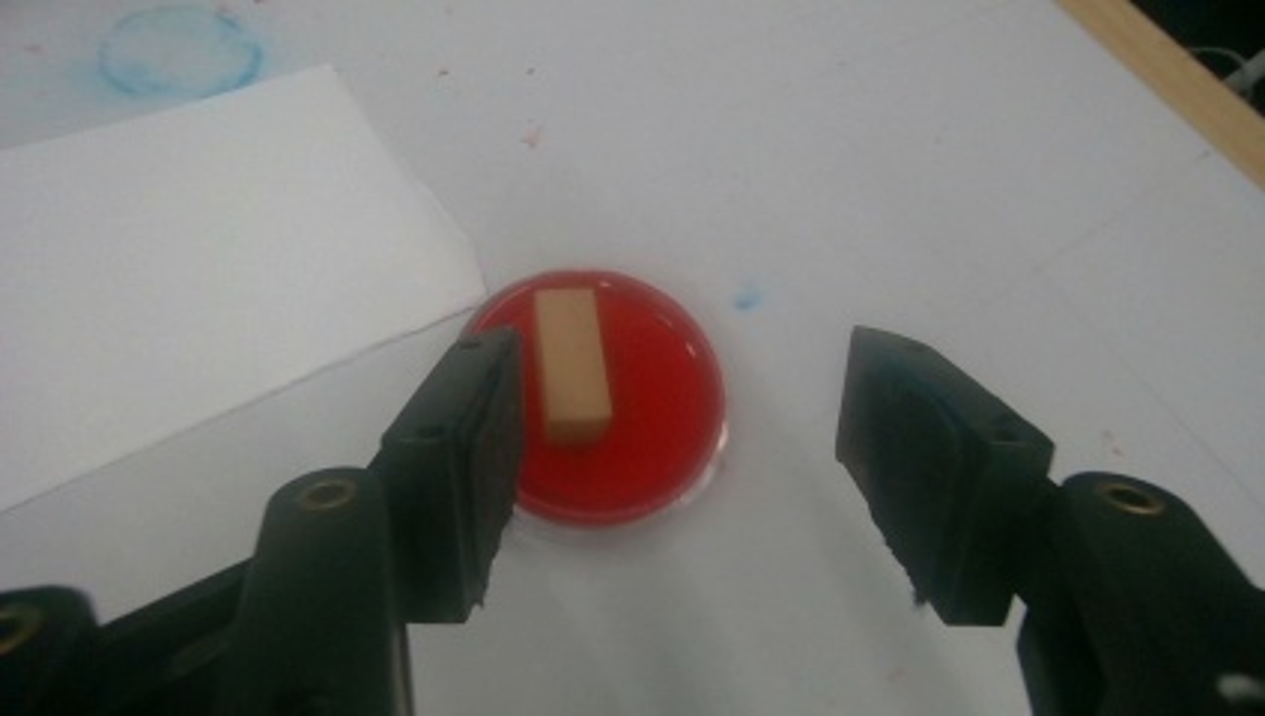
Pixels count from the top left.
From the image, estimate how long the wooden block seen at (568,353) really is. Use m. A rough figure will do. Around 0.04m.
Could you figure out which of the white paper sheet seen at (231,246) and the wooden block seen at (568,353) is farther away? The white paper sheet.
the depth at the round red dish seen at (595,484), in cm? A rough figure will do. Around 17cm.
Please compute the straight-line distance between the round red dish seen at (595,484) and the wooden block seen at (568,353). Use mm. Around 36mm.
